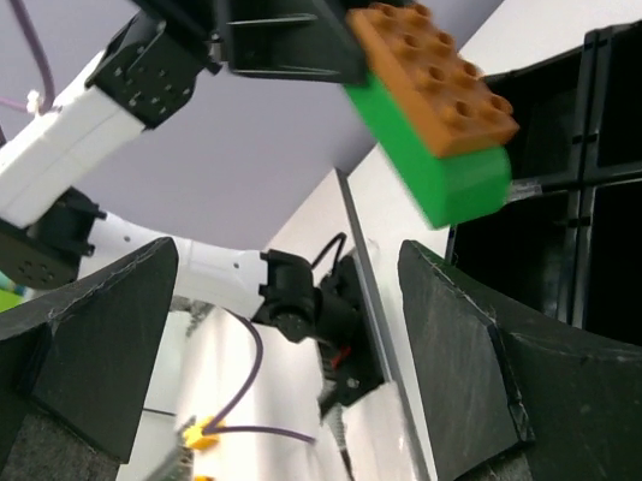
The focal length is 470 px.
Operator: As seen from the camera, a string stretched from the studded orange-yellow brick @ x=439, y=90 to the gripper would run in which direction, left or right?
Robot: Left
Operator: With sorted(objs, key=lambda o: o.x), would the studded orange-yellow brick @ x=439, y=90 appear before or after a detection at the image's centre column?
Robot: After
